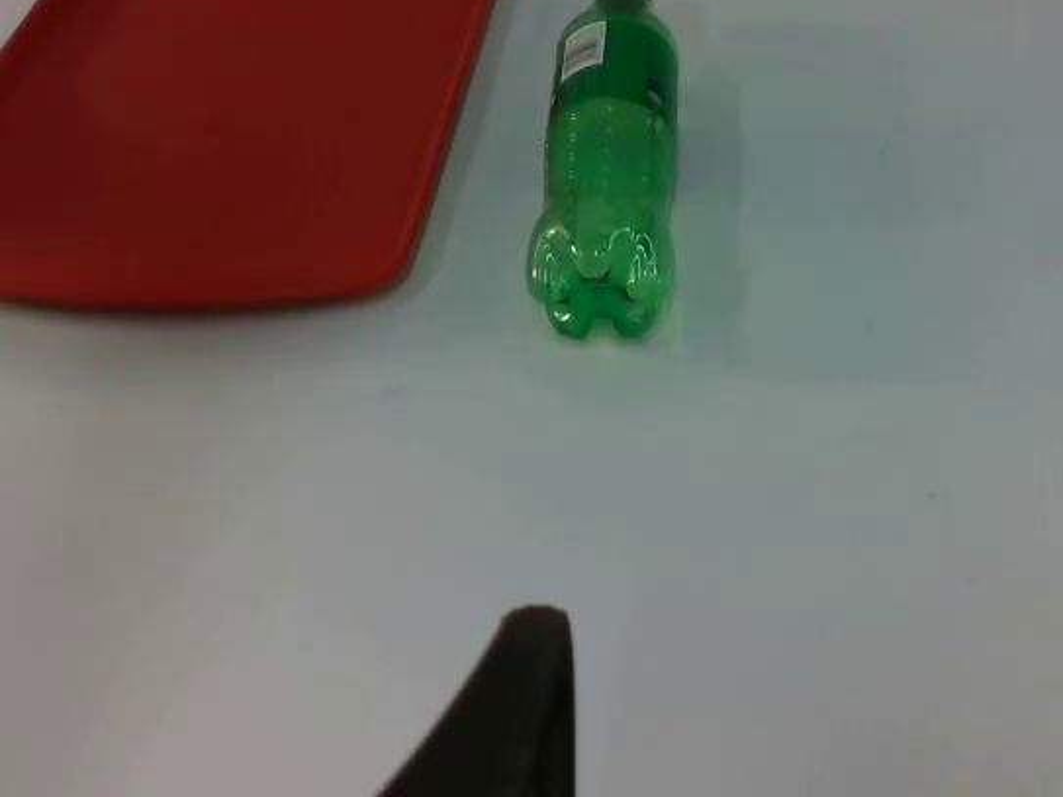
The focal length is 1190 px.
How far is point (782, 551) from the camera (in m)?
0.440
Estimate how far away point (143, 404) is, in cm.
50.3
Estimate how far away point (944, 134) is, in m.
0.584
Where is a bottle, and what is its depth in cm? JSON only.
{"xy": [601, 253], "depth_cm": 47.9}
